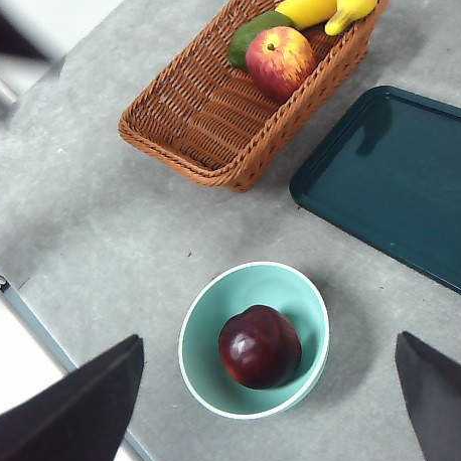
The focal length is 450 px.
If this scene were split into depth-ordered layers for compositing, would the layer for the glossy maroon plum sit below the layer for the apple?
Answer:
no
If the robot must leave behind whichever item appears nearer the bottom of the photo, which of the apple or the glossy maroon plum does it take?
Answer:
the apple
